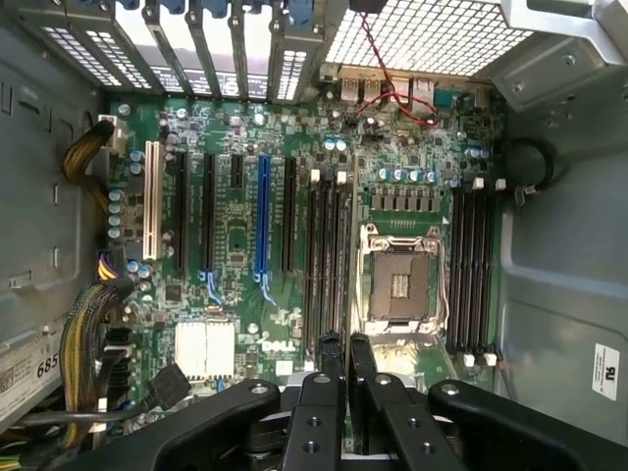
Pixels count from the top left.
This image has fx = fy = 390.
So how far away from us is the processor socket near (400, 280) in this picture?
1) 16.8 cm
2) 32.4 cm
2

Is the camera more than 50 cm away from the point at (183, 170)?
1) No
2) Yes
1

Tell me how far into the scene the point at (210, 382) sits, measured from the camera.
1) 62.3 cm
2) 30.2 cm
2

what is distance of the point at (594, 341) to the camera
1) 50.0 cm
2) 23.9 cm
2

what depth is the point at (548, 311) at
1) 66.9 cm
2) 43.4 cm
3) 18.2 cm
4) 28.1 cm
4

The point at (368, 235) vs the point at (236, 452), which is nearer the lens?
1) the point at (368, 235)
2) the point at (236, 452)
2

Please tell me the depth of the point at (447, 266) as seen from the camera.
1) 20.6 cm
2) 53.1 cm
3) 85.2 cm
4) 33.1 cm
4

